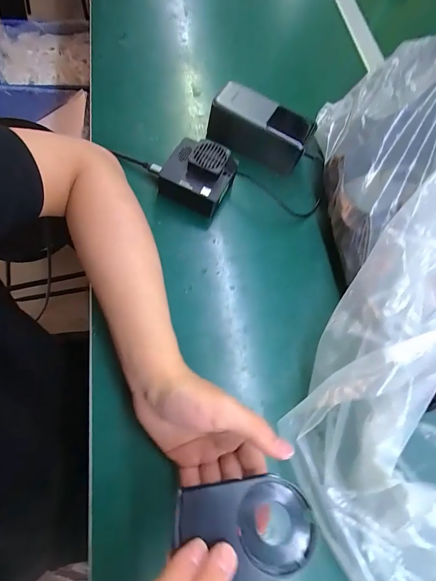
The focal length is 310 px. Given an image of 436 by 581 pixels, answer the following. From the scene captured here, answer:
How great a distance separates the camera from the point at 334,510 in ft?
0.866

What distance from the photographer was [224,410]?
0.217m

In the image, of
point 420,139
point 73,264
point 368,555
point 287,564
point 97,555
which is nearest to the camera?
point 287,564

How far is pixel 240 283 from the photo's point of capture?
0.357 metres

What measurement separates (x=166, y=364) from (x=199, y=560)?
0.404 feet

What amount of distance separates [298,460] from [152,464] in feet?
0.435

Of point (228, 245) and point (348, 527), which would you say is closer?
point (348, 527)

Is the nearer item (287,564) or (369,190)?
(287,564)

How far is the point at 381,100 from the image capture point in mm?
404

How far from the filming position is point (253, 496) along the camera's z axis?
20.8 cm

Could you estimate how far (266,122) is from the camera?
396 mm

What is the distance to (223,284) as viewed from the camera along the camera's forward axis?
1.149ft

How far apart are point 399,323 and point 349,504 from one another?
0.505ft

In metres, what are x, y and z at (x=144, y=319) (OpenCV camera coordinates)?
(-0.066, 0.025, 0.261)

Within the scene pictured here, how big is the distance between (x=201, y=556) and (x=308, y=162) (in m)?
0.417

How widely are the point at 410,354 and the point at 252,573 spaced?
0.186 m

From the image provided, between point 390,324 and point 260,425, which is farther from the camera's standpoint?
point 390,324

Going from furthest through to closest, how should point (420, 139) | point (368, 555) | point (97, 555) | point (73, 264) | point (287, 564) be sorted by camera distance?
point (73, 264) > point (420, 139) > point (368, 555) > point (97, 555) > point (287, 564)

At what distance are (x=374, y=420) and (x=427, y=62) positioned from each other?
1.467 feet

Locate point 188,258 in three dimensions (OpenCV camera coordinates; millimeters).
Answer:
(-37, -37, 354)

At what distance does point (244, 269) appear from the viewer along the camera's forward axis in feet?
1.196

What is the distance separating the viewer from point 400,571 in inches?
10.20

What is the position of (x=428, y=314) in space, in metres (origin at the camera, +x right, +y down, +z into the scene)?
(0.172, 0.020, 0.278)
